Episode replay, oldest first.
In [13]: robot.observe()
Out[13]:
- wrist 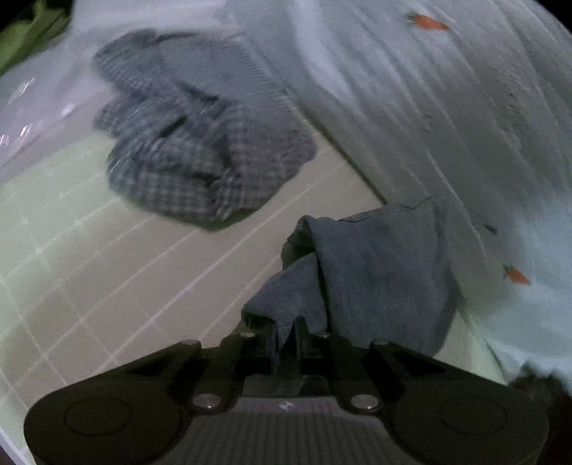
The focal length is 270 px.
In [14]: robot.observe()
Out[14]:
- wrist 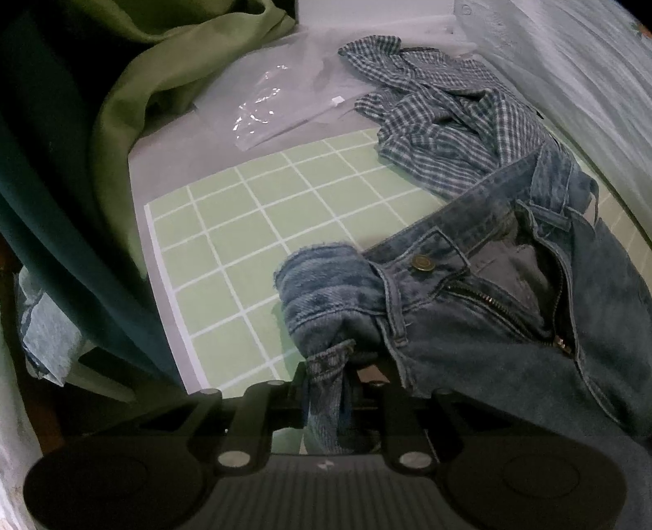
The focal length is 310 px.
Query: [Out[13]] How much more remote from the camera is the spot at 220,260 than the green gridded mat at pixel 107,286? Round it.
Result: The spot at 220,260 sits deeper in the scene than the green gridded mat at pixel 107,286, by 8 cm.
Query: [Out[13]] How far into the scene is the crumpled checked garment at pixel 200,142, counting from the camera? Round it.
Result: Seen from the camera, the crumpled checked garment at pixel 200,142 lies at a depth of 28 cm.
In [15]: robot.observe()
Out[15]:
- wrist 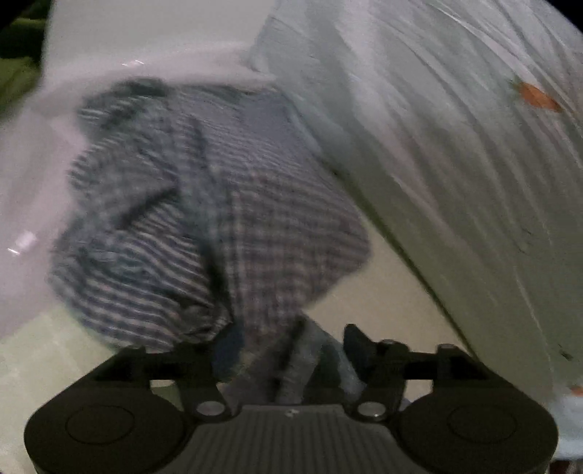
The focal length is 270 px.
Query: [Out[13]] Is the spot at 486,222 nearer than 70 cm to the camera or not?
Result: Yes
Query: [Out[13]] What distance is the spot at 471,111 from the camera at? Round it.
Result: The photo places the spot at 471,111 at a depth of 29 cm.
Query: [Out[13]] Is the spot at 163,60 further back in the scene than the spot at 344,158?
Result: No
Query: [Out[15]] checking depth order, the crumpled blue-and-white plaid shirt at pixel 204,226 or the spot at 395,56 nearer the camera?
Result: Of the crumpled blue-and-white plaid shirt at pixel 204,226 and the spot at 395,56, the shallower in depth is the crumpled blue-and-white plaid shirt at pixel 204,226.
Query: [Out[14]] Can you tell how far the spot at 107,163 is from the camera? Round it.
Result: The range from the camera to the spot at 107,163 is 27 cm.
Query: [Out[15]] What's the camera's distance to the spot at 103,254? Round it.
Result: The camera is separated from the spot at 103,254 by 17 cm.
